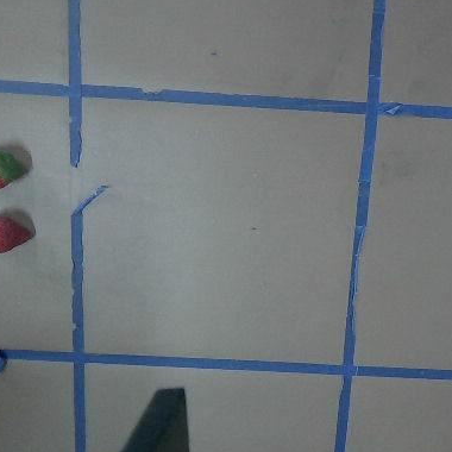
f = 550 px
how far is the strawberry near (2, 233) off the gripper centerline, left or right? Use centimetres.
left by 26.2
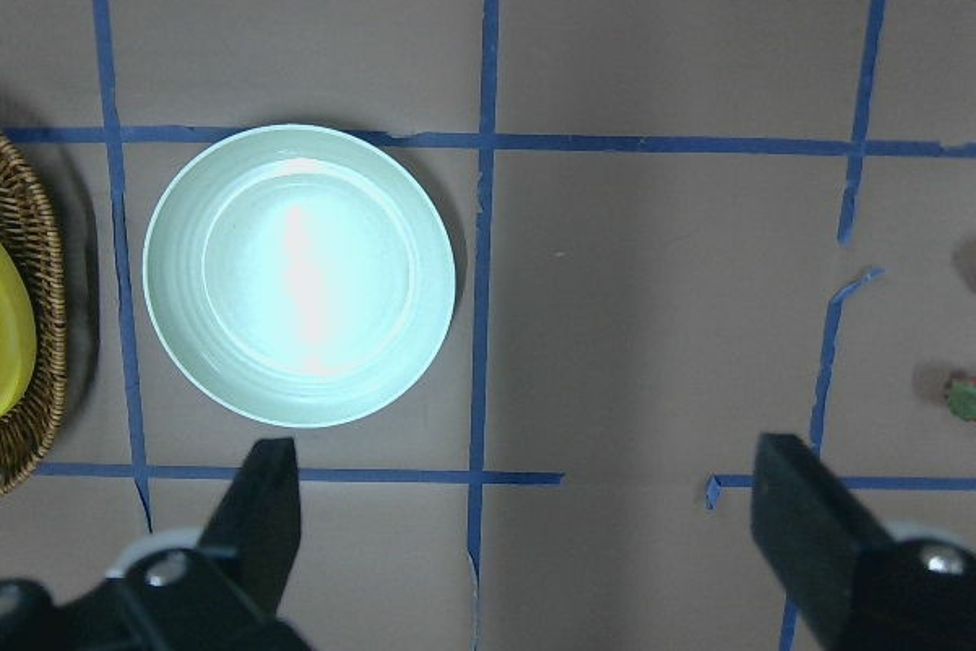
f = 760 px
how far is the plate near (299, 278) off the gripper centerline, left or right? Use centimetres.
left by 13.1
